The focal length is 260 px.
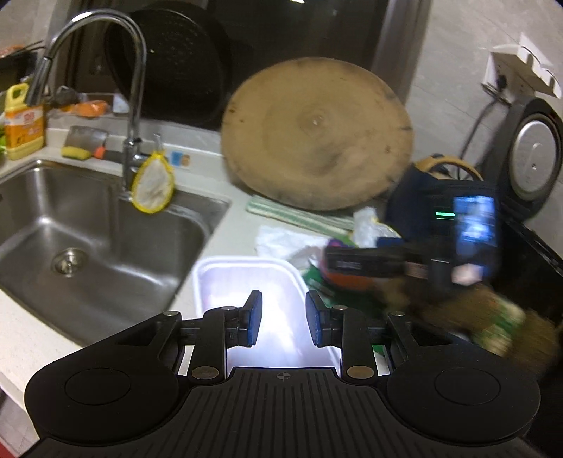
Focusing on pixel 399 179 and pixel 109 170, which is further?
pixel 109 170

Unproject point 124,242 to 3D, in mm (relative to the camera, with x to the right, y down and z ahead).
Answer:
(-368, 23, 536)

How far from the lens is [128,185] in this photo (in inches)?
19.06

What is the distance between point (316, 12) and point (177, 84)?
1.254 feet

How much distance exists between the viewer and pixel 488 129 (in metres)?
0.471

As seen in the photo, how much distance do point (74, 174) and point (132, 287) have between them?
34.6 cm

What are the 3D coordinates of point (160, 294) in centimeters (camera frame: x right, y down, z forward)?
(-26.7, 13.5, 52.3)

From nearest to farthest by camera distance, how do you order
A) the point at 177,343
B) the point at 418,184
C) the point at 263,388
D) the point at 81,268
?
1. the point at 263,388
2. the point at 177,343
3. the point at 418,184
4. the point at 81,268

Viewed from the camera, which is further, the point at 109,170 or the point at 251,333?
the point at 109,170

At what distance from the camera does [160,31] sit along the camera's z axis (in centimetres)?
38.4

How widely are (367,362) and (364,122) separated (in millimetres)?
505

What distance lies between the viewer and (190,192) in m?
0.546

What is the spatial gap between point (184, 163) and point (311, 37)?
44.0 cm

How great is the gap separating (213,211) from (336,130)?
0.964ft

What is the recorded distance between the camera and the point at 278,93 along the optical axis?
1.595 feet

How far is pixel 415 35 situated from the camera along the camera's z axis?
421 millimetres

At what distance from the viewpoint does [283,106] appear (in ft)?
1.612

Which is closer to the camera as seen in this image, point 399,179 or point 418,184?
point 418,184

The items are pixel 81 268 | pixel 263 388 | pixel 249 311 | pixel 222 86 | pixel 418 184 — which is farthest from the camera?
pixel 81 268

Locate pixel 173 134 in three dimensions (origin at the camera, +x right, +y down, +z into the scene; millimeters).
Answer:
(-264, -240, 568)

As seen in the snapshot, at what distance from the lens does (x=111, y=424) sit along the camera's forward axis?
0.118ft

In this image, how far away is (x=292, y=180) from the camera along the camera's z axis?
52.1cm

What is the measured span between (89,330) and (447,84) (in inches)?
37.31
